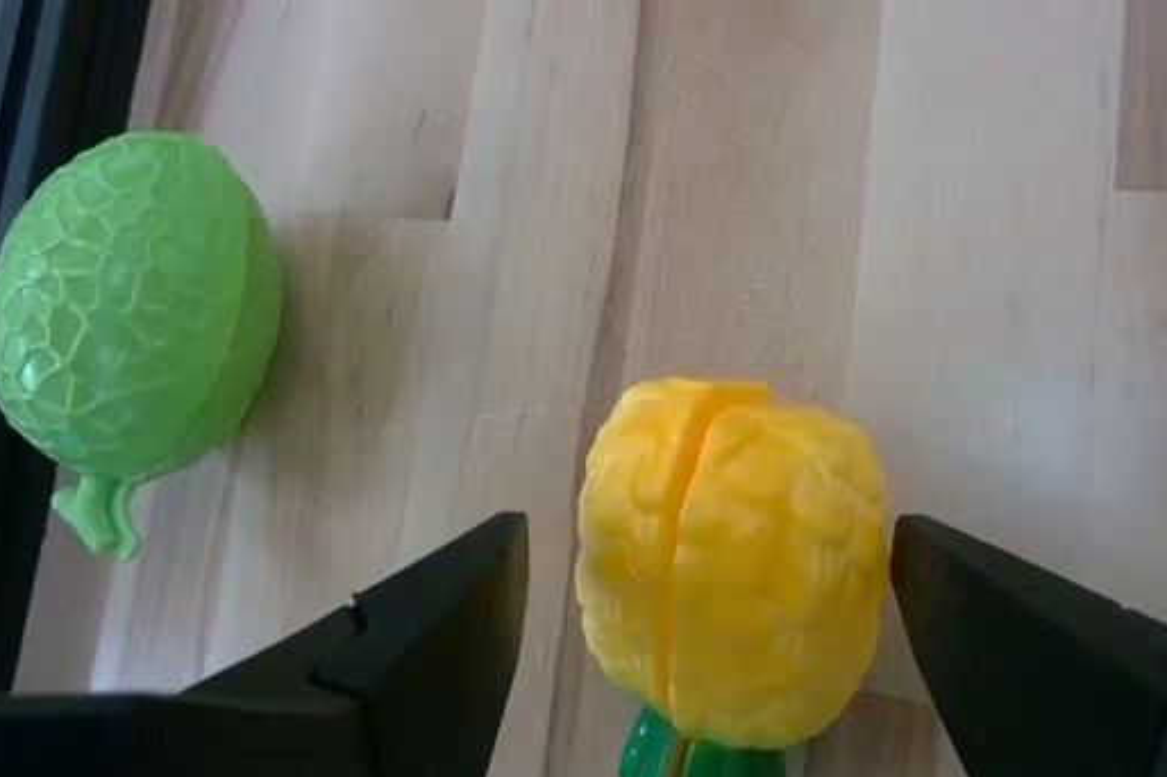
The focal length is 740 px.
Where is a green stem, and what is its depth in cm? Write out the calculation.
Position in the image: (91, 507)
Edge pixels: (53, 507), (129, 521)
Size in pixels = sqrt((129 - 53)^2 + (521 - 507)^2) = 77 px
Physical size ≈ 1.6 cm
Distance from the camera = focal length * physical size / size in pixels = 740 * 1.6 / 77 = 15.4 cm
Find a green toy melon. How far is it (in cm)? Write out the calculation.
Position in the image: (132, 294)
Edge pixels: (30, 440), (242, 179)
Size in pixels = sqrt((242 - 30)^2 + (440 - 179)^2) = 336 px
Physical size ≈ 6.2 cm
Distance from the camera = focal length * physical size / size in pixels = 740 * 6.2 / 336 = 13.7 cm
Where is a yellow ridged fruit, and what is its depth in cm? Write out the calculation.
Position in the image: (734, 496)
Edge pixels: (726, 743), (739, 382)
Size in pixels = sqrt((739 - 726)^2 + (743 - 382)^2) = 361 px
Physical size ≈ 5.2 cm
Distance from the camera = focal length * physical size / size in pixels = 740 * 5.2 / 361 = 10.7 cm
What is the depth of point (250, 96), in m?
0.180
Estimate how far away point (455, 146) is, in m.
0.166
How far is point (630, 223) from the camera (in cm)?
15.4
